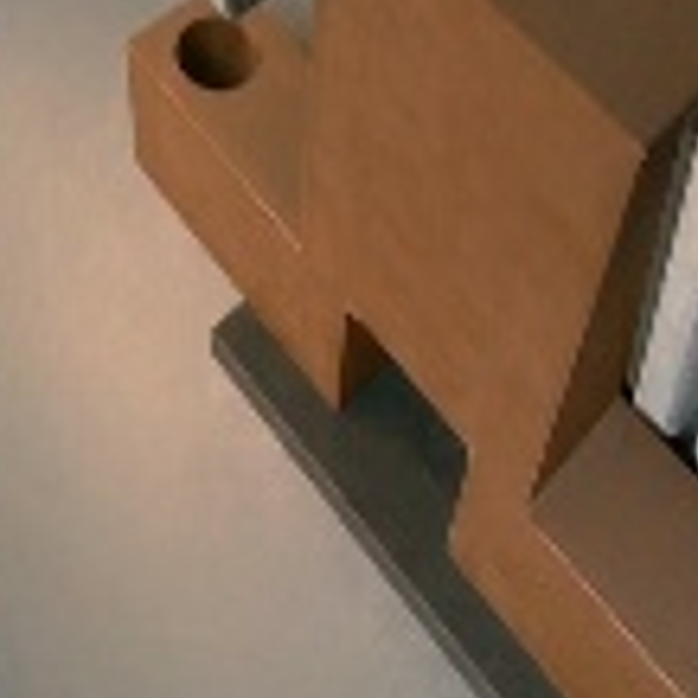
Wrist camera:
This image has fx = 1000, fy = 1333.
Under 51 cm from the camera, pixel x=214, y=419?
yes
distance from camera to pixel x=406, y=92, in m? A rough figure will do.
about 0.16 m
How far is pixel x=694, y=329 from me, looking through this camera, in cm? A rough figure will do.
about 12 cm
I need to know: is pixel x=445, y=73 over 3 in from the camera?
yes
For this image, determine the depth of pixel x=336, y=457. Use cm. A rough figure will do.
about 22 cm
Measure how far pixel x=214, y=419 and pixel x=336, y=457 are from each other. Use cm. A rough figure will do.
about 7 cm
